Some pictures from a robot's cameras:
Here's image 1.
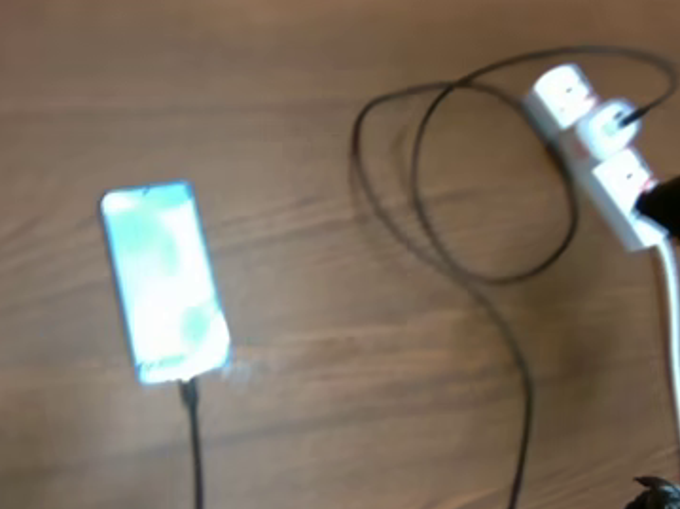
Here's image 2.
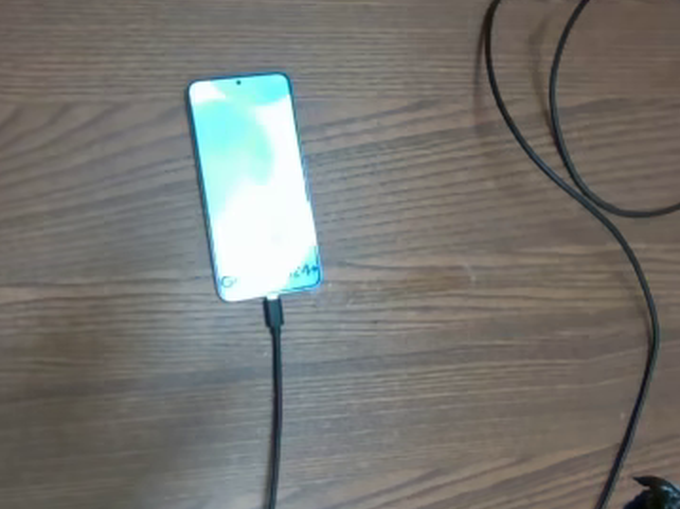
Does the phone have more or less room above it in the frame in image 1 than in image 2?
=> more
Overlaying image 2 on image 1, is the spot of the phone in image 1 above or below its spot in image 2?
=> below
